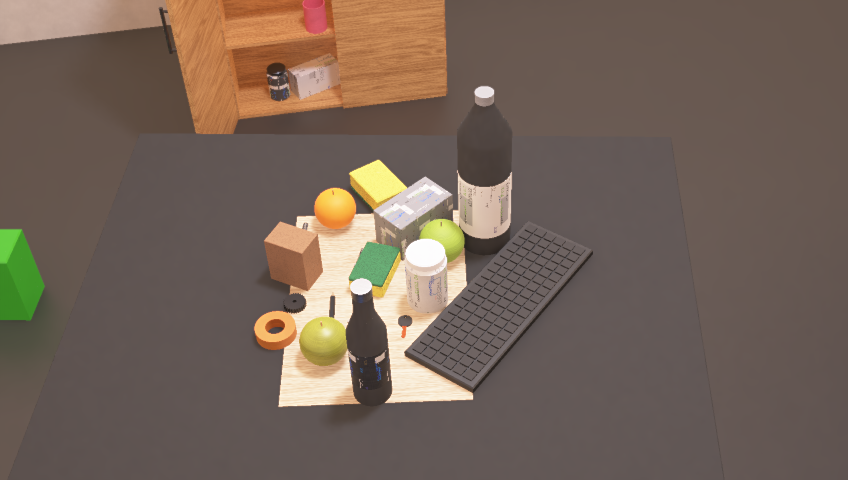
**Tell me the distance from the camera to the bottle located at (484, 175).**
~1.77m.

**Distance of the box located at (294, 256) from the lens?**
~1.81m.

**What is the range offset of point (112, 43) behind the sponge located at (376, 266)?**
~2.23m.

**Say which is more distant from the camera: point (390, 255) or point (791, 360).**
Point (791, 360).

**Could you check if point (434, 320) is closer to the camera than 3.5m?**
Yes.

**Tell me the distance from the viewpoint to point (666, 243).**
~1.90m.

